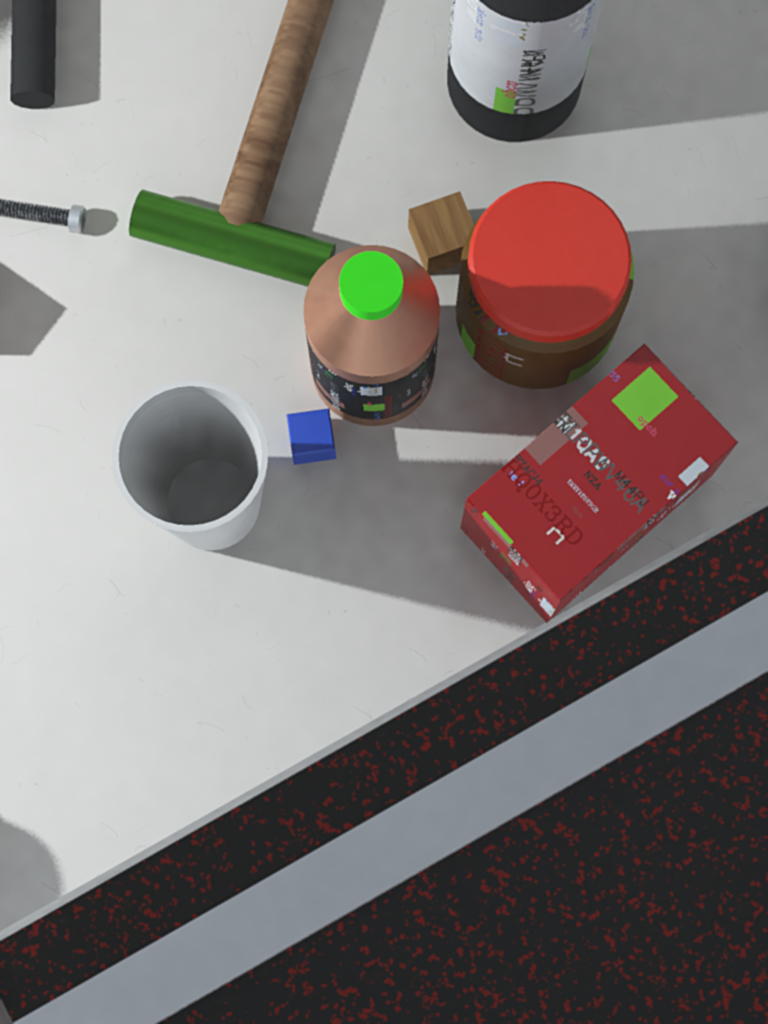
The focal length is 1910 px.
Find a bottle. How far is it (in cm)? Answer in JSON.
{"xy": [372, 334], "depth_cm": 91.8}
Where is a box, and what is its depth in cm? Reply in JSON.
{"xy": [595, 482], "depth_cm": 94.9}
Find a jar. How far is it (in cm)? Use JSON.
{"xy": [543, 284], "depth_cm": 95.1}
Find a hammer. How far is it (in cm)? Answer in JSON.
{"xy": [252, 172], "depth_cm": 103.8}
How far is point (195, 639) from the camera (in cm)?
101.4
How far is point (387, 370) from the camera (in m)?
0.934
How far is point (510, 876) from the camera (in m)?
1.845
